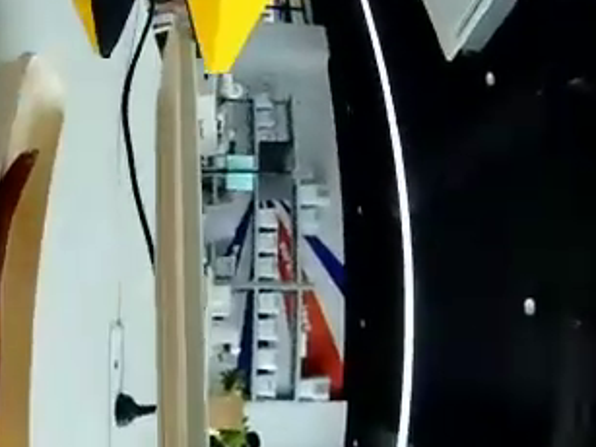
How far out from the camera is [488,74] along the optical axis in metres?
2.932

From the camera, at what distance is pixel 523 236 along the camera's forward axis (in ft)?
8.649

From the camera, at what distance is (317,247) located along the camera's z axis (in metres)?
5.471

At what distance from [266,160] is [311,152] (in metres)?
1.646

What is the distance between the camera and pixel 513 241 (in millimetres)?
2738

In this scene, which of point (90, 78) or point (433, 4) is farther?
point (433, 4)

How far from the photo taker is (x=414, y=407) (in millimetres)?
3515

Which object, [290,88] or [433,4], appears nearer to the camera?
[433,4]

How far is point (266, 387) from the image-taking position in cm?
475.5

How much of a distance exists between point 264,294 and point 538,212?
342.3 cm

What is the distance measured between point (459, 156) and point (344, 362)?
122.59 inches

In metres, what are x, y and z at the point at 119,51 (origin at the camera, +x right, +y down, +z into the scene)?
(-0.175, -0.193, 0.383)

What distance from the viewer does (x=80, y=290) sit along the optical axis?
0.914ft

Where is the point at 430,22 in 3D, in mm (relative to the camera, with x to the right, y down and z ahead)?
(1406, -2027, 3620)

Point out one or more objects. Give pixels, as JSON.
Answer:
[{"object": "wooden lid", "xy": [183, 346]}]

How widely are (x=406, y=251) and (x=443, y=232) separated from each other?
459 millimetres

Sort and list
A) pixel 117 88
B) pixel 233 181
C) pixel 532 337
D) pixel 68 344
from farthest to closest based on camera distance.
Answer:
pixel 233 181, pixel 532 337, pixel 117 88, pixel 68 344

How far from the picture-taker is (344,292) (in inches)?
214.19
